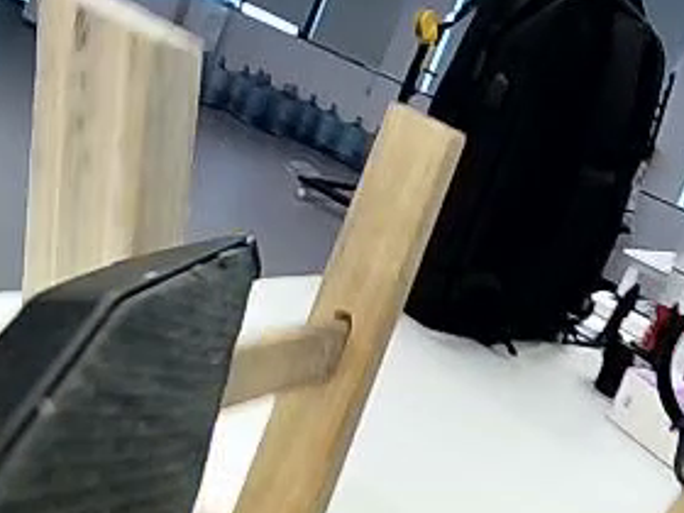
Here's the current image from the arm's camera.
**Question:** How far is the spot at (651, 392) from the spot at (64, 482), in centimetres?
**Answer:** It's about 74.4 centimetres.

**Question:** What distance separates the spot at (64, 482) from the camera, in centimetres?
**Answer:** 6.7 centimetres, roughly.

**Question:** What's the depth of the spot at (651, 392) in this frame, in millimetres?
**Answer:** Around 719 millimetres.

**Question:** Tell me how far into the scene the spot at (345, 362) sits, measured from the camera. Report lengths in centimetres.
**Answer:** That's 32.0 centimetres.

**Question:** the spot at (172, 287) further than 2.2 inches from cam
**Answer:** Yes.

